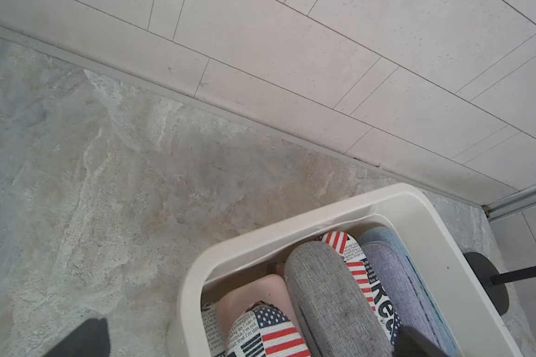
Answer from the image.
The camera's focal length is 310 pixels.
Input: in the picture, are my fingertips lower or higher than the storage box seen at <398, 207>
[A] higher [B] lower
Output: [B]
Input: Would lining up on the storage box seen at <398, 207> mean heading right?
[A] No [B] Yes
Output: [B]
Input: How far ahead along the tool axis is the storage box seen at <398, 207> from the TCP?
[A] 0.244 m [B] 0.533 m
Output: [A]
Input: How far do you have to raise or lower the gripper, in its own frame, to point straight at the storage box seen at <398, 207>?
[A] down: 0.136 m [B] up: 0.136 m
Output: [A]
